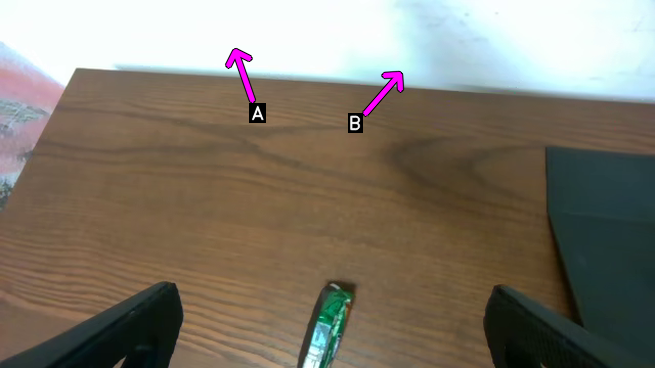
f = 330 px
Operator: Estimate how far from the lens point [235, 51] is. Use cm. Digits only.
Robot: 46.3
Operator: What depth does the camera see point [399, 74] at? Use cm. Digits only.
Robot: 44.0
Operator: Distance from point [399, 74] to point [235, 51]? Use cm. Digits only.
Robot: 22.9
